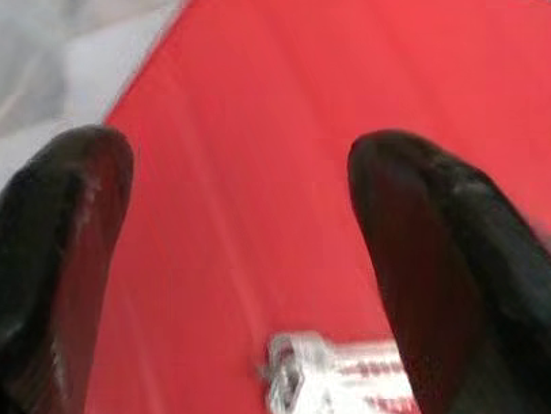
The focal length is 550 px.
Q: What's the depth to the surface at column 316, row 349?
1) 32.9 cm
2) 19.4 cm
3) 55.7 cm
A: 2) 19.4 cm
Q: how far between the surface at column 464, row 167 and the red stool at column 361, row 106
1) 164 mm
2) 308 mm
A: 1) 164 mm
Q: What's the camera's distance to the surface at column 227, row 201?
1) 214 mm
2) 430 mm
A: 1) 214 mm
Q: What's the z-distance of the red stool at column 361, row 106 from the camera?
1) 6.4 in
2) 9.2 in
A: 2) 9.2 in
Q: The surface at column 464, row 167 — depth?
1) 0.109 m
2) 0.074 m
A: 2) 0.074 m
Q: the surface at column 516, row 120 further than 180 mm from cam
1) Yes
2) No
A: 1) Yes
